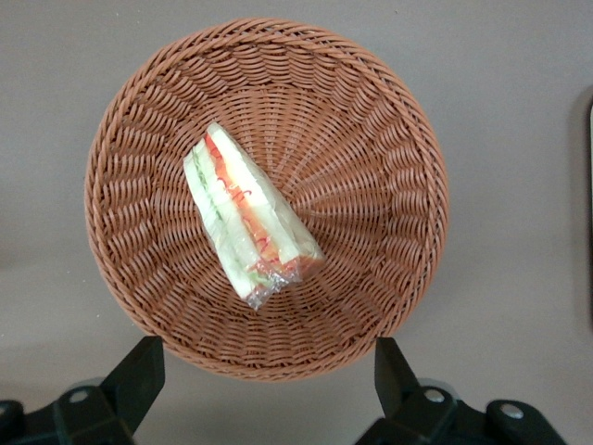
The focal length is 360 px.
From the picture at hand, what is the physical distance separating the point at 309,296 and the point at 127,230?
0.175 meters

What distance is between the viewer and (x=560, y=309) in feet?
1.172

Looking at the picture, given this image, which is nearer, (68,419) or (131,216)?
(68,419)

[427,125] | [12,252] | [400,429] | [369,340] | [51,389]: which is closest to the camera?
[400,429]

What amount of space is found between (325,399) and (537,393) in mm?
223

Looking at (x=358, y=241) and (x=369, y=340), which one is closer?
(x=369, y=340)

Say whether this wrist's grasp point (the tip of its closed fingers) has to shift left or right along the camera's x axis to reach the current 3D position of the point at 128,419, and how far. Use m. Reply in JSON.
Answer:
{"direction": "left", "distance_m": 0.044}

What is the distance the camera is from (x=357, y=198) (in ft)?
1.064

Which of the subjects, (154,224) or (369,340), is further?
(154,224)

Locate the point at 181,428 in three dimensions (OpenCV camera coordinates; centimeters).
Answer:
(-12.9, 21.9, 38.9)

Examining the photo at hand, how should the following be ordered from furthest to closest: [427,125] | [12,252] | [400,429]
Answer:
[12,252] → [427,125] → [400,429]

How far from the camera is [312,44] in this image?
0.259 meters

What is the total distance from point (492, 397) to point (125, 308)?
376mm

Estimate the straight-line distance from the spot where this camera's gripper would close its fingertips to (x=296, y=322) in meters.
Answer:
0.189

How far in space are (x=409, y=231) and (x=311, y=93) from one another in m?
0.146

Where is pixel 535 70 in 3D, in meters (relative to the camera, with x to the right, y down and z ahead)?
(0.209, -0.138, 0.316)

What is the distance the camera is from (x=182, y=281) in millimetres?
345

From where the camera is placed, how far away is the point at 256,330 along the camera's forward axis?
1.126 ft

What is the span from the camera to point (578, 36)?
1.018ft

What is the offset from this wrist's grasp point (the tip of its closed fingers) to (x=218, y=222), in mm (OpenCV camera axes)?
(-43, -56, 83)

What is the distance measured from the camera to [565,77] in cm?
31.6

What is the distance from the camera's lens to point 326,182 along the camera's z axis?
321 millimetres

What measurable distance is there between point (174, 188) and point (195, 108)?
0.073 metres

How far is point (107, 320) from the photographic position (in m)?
0.366

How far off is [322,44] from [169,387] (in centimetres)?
36.1

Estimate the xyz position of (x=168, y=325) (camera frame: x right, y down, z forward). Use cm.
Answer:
(-11.6, 8.7, 31.6)

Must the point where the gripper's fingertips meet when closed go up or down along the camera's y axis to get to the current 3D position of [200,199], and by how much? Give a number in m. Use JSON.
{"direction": "up", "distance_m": 0.073}
